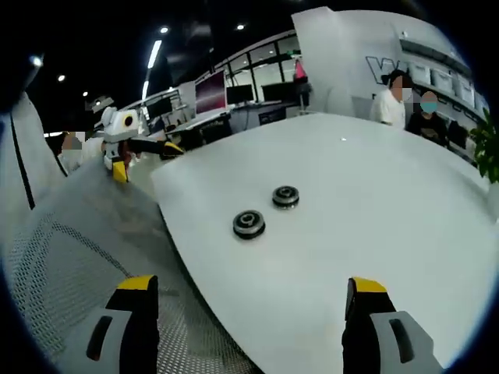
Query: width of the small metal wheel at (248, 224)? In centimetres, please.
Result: roughly 4.5cm
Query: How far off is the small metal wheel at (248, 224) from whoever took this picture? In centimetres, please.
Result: roughly 22.8cm
